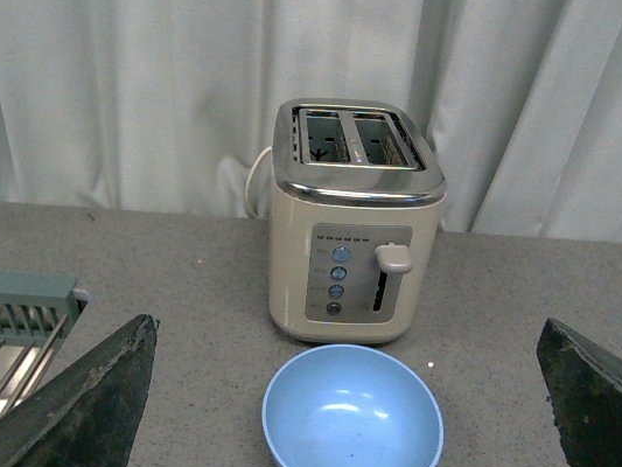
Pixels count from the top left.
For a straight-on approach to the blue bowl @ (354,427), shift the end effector 4 cm to the right and 27 cm down.
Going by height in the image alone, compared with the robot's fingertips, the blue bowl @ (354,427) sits lower.
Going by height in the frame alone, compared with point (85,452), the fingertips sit higher.
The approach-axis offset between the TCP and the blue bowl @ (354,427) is 19 cm.
